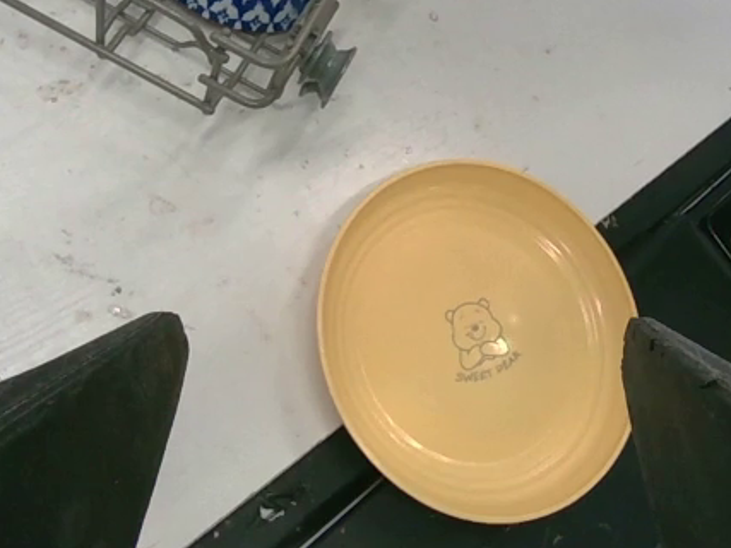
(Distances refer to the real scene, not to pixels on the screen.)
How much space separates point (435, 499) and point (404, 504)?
2.3 cm

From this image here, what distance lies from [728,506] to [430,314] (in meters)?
0.328

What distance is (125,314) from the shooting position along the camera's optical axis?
0.370 m

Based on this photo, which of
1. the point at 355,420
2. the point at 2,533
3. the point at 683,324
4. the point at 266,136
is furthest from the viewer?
the point at 683,324

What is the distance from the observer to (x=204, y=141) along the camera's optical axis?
0.410 metres

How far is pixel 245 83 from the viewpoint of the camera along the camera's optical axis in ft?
1.378

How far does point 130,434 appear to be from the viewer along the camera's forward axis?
127mm

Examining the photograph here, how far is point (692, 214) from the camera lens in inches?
20.15

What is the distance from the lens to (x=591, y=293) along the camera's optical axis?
443mm

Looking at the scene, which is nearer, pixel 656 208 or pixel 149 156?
pixel 149 156

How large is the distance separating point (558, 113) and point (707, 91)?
153 millimetres

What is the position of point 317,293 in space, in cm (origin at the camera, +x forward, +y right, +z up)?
(40.5, -2.5, -1.0)

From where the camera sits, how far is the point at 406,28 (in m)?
0.479

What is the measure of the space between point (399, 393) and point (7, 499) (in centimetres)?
31.5

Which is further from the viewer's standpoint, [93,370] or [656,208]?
[656,208]

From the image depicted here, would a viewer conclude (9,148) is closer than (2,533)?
No

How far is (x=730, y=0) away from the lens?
1.982 ft

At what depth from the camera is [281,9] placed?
41.8cm

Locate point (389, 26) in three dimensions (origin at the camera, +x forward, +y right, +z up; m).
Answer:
(0.475, 0.016, 0.160)

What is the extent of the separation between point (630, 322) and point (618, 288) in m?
0.308

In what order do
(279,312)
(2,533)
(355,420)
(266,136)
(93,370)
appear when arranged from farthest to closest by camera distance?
1. (266,136)
2. (279,312)
3. (355,420)
4. (93,370)
5. (2,533)

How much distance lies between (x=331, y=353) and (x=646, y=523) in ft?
0.703

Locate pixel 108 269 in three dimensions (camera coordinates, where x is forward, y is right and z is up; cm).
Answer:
(37.4, -12.5, 0.2)
